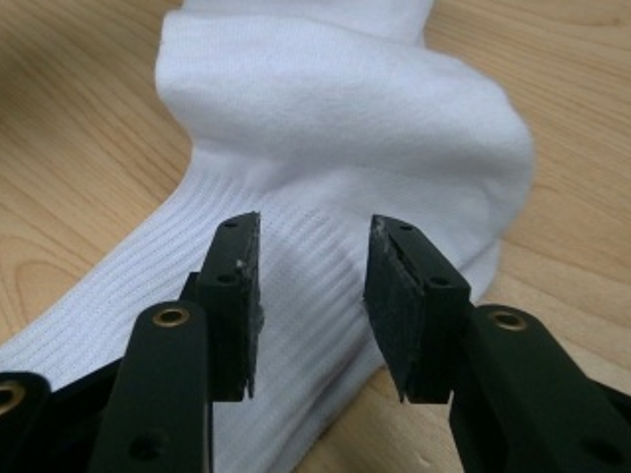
Measured from the camera, is the spot at (x=424, y=274) farther than the spot at (x=137, y=115)?
Answer:
no
Let me know how far beyond the spot at (x=361, y=434) the spot at (x=355, y=127) sits along the viewing direction. Roughly is fine. Don't use digits.
Answer:
two centimetres
Measure how far the spot at (x=314, y=81) and the spot at (x=137, y=115) are from each other. Roughly is fine. Don't use digits.
Answer:
eight centimetres
